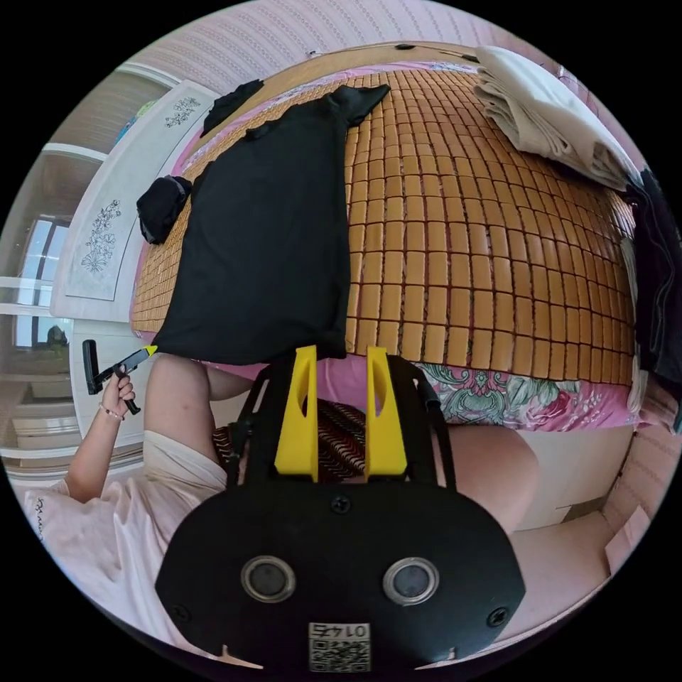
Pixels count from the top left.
1. Could you check if the point at <326, 301> is closer to the camera than 11cm?
no
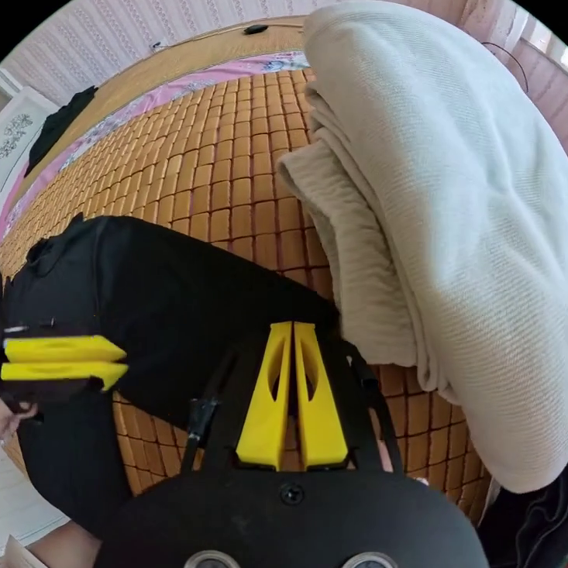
2. Could you check if the point at <221, 256> is closer to the camera than 41cm?
yes
